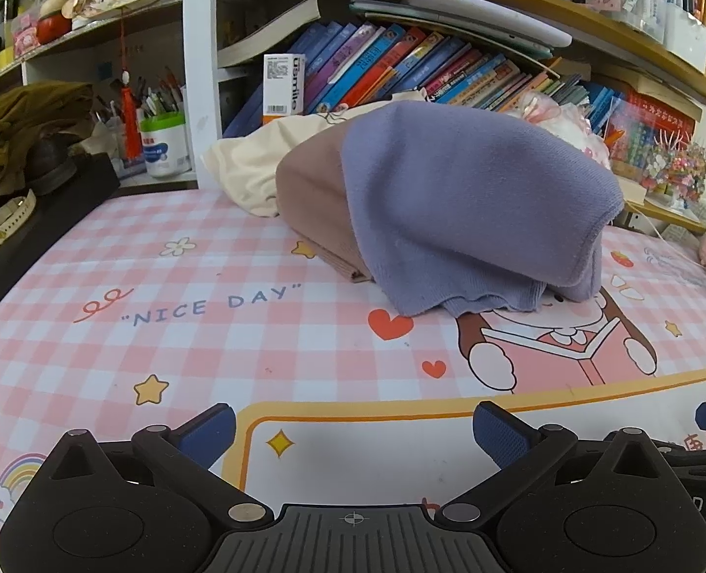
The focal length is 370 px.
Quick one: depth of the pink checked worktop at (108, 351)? 22.8 centimeters
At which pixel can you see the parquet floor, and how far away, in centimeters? I can't see the parquet floor here.
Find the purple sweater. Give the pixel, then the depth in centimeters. (471, 205), 22.5 centimeters
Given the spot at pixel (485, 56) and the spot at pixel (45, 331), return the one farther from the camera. the spot at pixel (485, 56)
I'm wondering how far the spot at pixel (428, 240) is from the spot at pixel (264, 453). 18.8 centimeters
